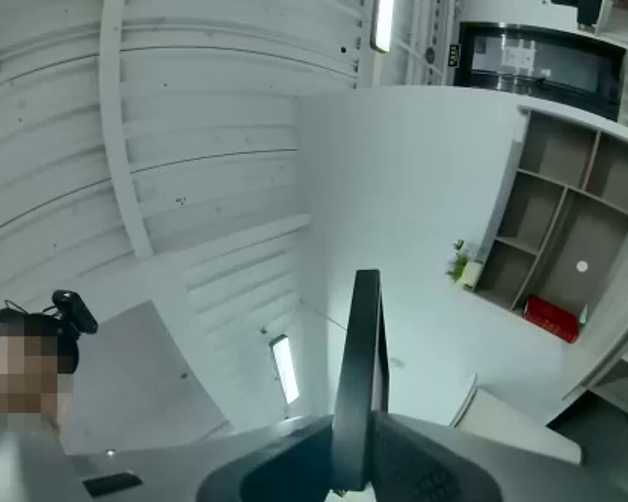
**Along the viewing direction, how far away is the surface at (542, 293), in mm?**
Roughly 739 millimetres from the viewpoint.

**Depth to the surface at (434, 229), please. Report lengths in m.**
Around 1.171 metres.

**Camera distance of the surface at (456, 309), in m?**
Somewhere near 1.156 metres.

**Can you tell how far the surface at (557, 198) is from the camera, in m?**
Somewhere near 0.634 metres.

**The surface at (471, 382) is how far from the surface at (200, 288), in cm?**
Looks like 195.8 centimetres.

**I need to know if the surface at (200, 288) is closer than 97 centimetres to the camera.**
no

